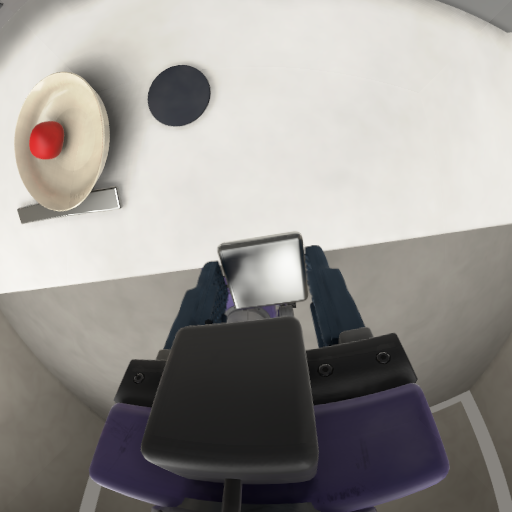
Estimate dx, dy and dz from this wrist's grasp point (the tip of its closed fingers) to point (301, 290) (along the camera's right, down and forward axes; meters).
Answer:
(0.026, 0.014, 0.005)

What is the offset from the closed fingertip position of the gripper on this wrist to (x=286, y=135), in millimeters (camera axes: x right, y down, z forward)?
(26, -136, 71)

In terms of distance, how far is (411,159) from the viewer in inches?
9.05

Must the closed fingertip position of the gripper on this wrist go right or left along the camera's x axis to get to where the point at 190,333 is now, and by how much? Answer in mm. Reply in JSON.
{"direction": "left", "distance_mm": 21}

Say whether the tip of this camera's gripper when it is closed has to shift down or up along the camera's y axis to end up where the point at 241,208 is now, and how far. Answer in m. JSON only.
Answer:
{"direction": "up", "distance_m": 0.064}

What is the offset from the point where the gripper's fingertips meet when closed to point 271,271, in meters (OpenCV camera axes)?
(0.004, 0.000, -0.002)

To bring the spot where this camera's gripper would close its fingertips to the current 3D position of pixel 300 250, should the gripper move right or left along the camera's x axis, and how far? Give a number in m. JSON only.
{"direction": "right", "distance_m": 0.022}

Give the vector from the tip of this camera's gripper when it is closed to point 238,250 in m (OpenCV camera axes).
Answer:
(-0.016, -0.014, -0.009)

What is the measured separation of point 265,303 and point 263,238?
5.0 cm

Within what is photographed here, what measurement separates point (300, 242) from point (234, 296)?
6.0 cm

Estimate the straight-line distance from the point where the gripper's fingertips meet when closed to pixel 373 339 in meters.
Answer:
0.098

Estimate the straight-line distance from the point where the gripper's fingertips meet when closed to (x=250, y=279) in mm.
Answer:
11

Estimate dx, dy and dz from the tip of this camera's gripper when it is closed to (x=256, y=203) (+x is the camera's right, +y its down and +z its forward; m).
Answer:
(-0.005, -0.069, 0.110)

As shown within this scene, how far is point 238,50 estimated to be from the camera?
0.182 metres

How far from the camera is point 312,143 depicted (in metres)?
0.232

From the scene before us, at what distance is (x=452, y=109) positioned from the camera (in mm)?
189

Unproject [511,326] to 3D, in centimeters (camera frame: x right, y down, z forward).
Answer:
(309.1, 85.3, 163.4)

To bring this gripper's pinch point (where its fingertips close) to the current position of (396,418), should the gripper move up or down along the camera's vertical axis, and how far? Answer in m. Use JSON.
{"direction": "down", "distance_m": 0.029}

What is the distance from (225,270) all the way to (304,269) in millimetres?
52

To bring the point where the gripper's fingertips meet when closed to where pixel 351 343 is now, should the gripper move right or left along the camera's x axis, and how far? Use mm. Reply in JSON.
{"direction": "right", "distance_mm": 24}
